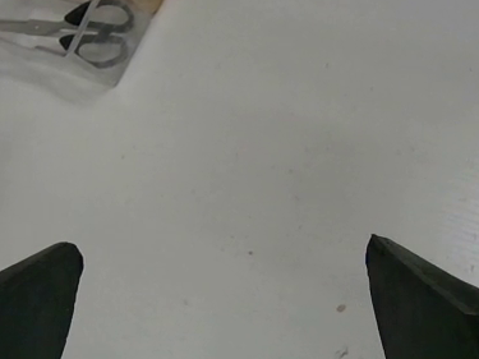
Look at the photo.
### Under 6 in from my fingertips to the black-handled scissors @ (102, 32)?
no

